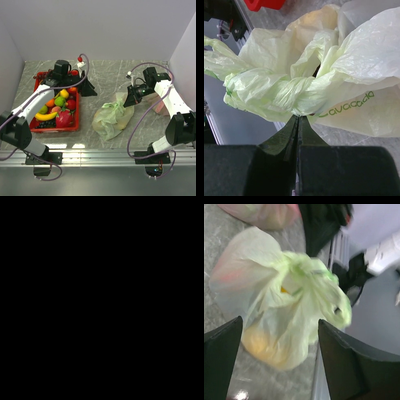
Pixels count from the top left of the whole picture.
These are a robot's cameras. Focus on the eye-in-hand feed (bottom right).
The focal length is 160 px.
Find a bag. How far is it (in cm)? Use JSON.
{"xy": [279, 298], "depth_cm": 28.9}
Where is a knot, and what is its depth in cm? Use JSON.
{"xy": [307, 269], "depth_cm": 24.9}
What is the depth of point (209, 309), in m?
0.357
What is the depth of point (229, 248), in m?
0.305
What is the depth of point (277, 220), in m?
0.467
